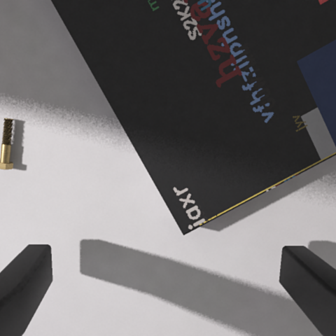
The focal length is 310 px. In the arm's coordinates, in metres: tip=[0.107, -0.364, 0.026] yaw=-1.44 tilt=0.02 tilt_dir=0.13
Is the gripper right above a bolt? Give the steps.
Bolt: at (6, 145)
Spot straight below the gripper: (164, 247)
Gap right in the picture ≈ -0.068 m
Gap up in the picture ≈ 0.046 m
Picture right, in the arm's axes = (cos(yaw), sin(yaw)) = (cos(-1.44), sin(-1.44)) = (0.130, -0.991)
Picture up, in the arm's axes = (-sin(yaw), cos(yaw)) = (0.991, 0.130)
Move = gap right × picture right + gap up × picture up = -0.068 × (0.130, -0.991) + 0.046 × (0.991, 0.130) = (0.037, 0.073) m
New position = tip + move = (0.107, -0.364) + (0.037, 0.073) = (0.144, -0.291) m
Distance to move = √(0.037² + 0.073²) = 0.082 m
Lined up (within 0.02 m)? 0.082 ≥ 0.02, so no
